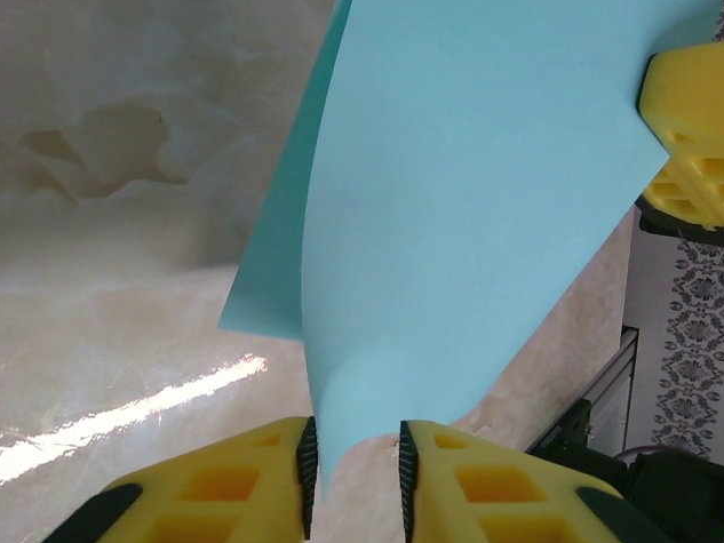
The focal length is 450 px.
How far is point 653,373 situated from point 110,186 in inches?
29.42

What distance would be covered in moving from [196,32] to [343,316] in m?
0.112

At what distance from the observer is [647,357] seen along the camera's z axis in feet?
2.162

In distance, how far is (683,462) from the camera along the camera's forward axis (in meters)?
0.379

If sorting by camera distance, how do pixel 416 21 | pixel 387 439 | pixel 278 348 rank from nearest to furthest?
1. pixel 416 21
2. pixel 278 348
3. pixel 387 439

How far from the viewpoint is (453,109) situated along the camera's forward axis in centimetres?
9.9

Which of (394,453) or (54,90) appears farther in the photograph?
(394,453)

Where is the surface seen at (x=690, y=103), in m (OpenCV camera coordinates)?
(0.079, -0.040, 0.109)

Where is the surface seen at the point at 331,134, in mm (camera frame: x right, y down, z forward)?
(-6, -28, 92)

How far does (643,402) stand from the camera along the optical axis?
676 mm

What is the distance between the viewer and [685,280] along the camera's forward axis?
0.603 metres

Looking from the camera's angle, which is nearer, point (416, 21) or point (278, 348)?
point (416, 21)

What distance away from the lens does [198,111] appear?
15.4cm

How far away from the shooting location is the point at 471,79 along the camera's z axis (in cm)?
9.8

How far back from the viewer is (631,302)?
0.655 m

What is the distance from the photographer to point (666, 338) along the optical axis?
63.7cm

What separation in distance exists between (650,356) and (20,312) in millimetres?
751

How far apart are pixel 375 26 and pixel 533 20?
3.7 cm

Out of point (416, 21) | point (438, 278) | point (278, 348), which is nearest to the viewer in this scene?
point (416, 21)

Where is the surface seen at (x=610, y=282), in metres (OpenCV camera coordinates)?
(0.292, 0.013, 0.531)

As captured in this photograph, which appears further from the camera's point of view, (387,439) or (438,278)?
(387,439)

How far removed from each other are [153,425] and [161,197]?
81 mm
